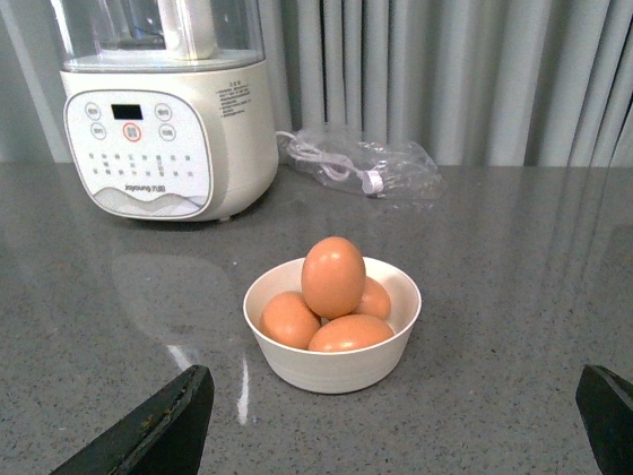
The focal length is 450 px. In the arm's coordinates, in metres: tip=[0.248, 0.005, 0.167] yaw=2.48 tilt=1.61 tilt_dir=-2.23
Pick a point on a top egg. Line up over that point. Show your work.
Top egg: at (335, 277)
Spot straight below the gripper: below the picture
Error right in the picture ≈ -0.019 m
Error up in the picture ≈ 0.168 m
Picture right, in the arm's axes = (cos(yaw), sin(yaw)) = (cos(2.48), sin(2.48)) = (-0.789, 0.614)
Picture up, in the arm's axes = (-sin(yaw), cos(yaw)) = (-0.614, -0.789)
Move = error right × picture right + error up × picture up = -0.019 × (-0.789, 0.614) + 0.168 × (-0.614, -0.789) = (-0.088, -0.144) m
New position = tip + move = (0.248, 0.005) + (-0.088, -0.144) = (0.160, -0.139) m
Length of the move = √((-0.088)² + (-0.144)²) = 0.169 m
Already lined up (within 0.02 m)? 0.169 ≥ 0.02, so no
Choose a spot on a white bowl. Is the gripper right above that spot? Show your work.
White bowl: at (332, 366)
Spot straight below the gripper: below the picture
Error right in the picture ≈ -0.021 m
Error up in the picture ≈ 0.131 m
Picture right, in the arm's axes = (cos(yaw), sin(yaw)) = (cos(2.48), sin(2.48)) = (-0.789, 0.614)
Picture up, in the arm's axes = (-sin(yaw), cos(yaw)) = (-0.614, -0.789)
Move = error right × picture right + error up × picture up = -0.021 × (-0.789, 0.614) + 0.131 × (-0.614, -0.789) = (-0.064, -0.116) m
New position = tip + move = (0.248, 0.005) + (-0.064, -0.116) = (0.184, -0.111) m
Length of the move = √((-0.064)² + (-0.116)²) = 0.132 m
Lined up (within 0.02 m)? 0.132 ≥ 0.02, so no
